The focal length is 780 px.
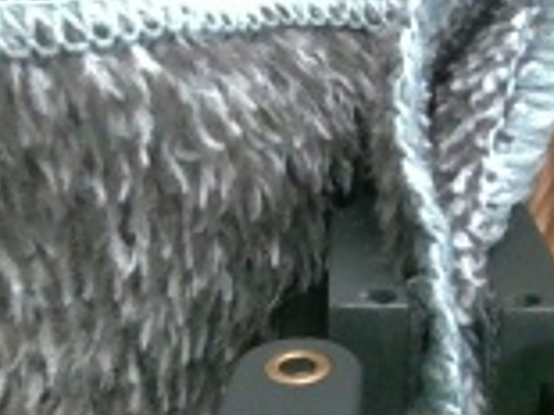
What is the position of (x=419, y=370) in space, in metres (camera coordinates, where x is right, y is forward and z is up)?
(0.017, 0.091, -0.020)

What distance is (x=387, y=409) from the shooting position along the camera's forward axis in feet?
0.297

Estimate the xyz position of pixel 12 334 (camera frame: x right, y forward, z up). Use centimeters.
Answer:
(-4.8, 14.8, -2.4)

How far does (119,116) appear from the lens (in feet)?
0.431

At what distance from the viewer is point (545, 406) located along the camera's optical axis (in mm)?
85

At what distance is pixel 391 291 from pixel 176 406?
7.0cm

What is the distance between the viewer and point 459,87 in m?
0.114

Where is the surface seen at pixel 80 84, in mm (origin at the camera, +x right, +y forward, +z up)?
(-31, 131, 19)

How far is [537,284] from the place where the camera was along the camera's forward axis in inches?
3.57

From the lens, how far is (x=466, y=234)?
0.099 m

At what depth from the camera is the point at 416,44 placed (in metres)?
0.111

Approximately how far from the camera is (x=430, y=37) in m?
0.114

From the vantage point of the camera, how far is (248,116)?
0.135 m

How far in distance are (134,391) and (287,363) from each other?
73 mm
